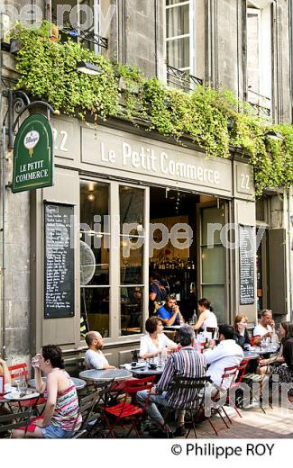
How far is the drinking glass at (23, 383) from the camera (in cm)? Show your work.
Edges: (23, 375), (23, 394)
True size ≈ 20.0 cm
Apparent size = 394 - 375 = 19 px
Focal length ≈ 580 px
Depth = focal length · true size / apparent size = 580 · 20.0 / 19 = 610.5 cm
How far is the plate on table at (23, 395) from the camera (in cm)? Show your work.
Edges: (3, 396), (39, 395)
True size ≈ 37.1 cm
Apparent size = √((39 - 3)² + (396 - 395)²) = 36 px
Depth = focal length · true size / apparent size = 580 · 37.1 / 36 = 597.7 cm
